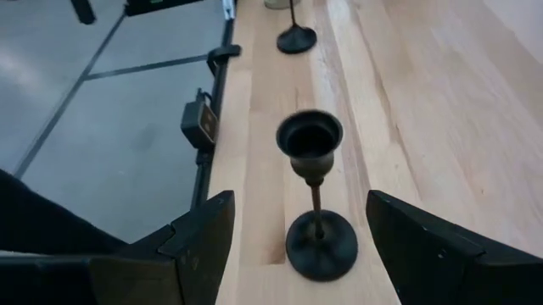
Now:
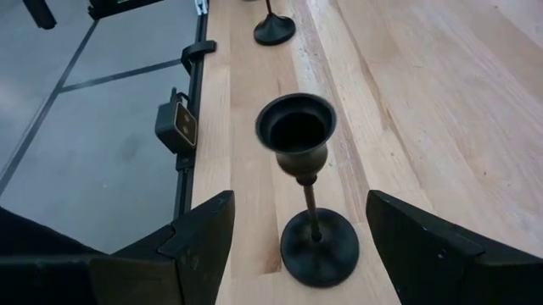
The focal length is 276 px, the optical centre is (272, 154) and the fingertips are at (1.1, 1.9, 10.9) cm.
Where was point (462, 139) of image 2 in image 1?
[464, 157]
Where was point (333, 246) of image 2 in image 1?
[333, 244]
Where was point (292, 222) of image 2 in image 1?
[298, 220]
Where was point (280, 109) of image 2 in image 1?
[297, 121]
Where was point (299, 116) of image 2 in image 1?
[313, 128]
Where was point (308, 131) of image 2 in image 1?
[319, 141]
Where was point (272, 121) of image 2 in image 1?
[290, 131]
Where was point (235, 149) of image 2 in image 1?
[251, 149]
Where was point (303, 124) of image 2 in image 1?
[315, 135]
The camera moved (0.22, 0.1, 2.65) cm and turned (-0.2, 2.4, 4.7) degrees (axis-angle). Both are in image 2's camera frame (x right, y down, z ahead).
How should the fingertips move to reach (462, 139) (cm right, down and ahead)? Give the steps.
In image 1: (464, 157)
Lens distortion: small
With the camera's turn undone = (464, 157) rotated by (0.2, -2.4, -4.7) degrees = (447, 141)
Disparity in x = 447 - 462 = -15 px
Pixels from centre = 447 - 272 = 175 px
Depth = (focal length · move right - pixels from centre · move ahead) / disparity = (276 · 0.22 - 175 · 2.65) / (-15) = (60.72 - 463.75) / (-15) = -403.03 / (-15) = 26.9 cm
Right of the camera ≈ 18.8 cm
Down from the camera ≈ -1.5 cm
Offset = (right, down, depth) - fingertips = (18.8, -1.5, 26.9) - (1.1, 1.9, 10.9) = (17.7, -3.4, 16.0) cm
Would the fingertips close on that exact spot? no
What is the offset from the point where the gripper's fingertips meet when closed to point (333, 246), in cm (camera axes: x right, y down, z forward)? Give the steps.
In image 1: (333, 244)
Lens distortion: small
With the camera's turn undone = (333, 244) rotated by (0.2, -2.4, -4.7) degrees = (328, 237)
Disparity in y = 237 - 246 = -9 px, too small to triangulate
Estimated depth ≈ 23.0 cm
Right of the camera = (x - centre x) · depth / focal length = (333 - 272) · 23.0 / 276 = 5.1 cm
Down from the camera = (y - centre y) · depth / focal length = (246 - 154) · 23.0 / 276 = 7.7 cm
Offset = (right, down, depth) - fingertips = (5.1, 7.7, 23.0) - (1.1, 1.9, 10.9) = (4.0, 5.8, 12.1) cm
Would the fingertips close on that exact spot? no
